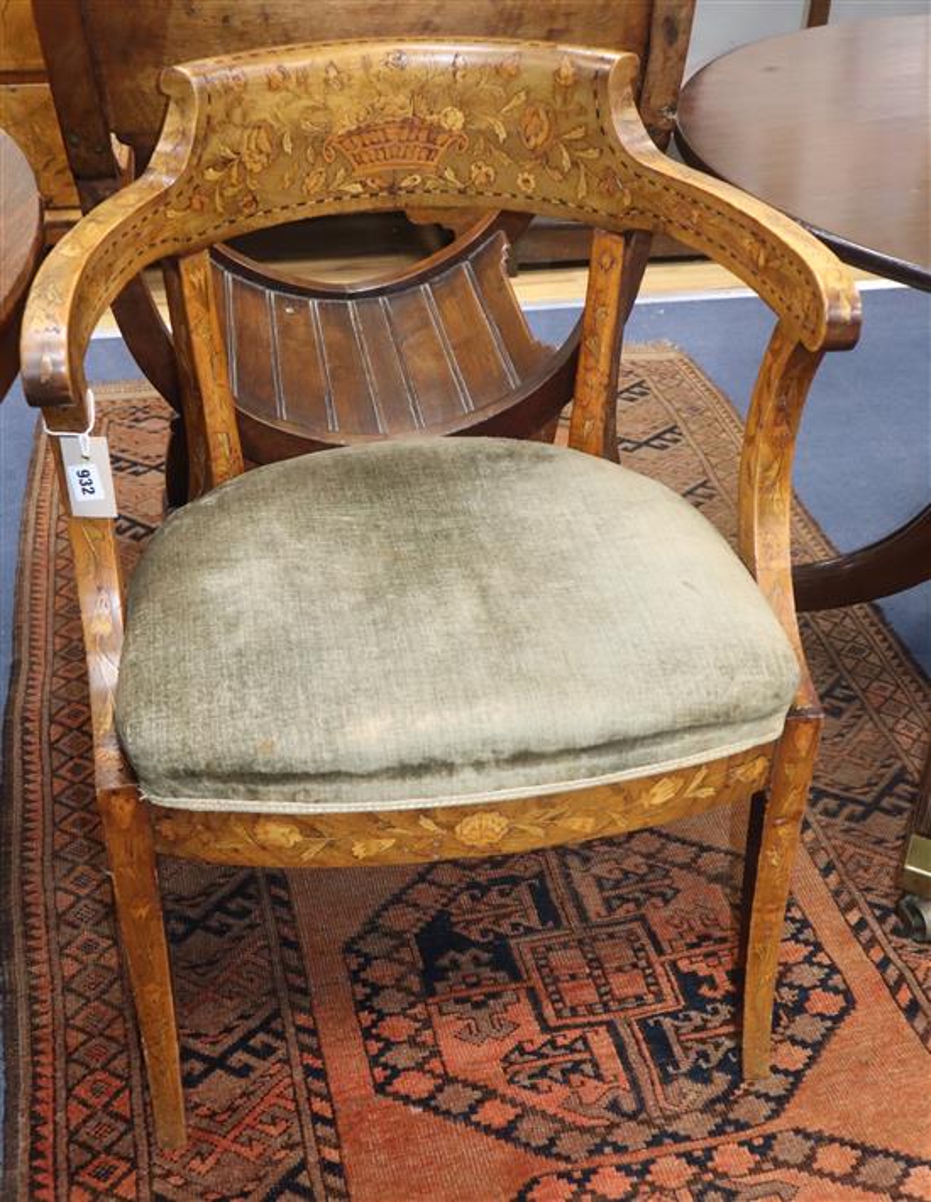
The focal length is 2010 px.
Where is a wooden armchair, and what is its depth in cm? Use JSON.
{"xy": [437, 549], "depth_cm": 153.6}
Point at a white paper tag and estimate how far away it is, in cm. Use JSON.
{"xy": [88, 478], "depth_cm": 140.9}
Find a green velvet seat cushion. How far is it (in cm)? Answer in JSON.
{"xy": [437, 632], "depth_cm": 145.4}
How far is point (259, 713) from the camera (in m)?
1.40
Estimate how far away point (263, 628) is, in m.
1.45
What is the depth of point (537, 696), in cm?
141.6
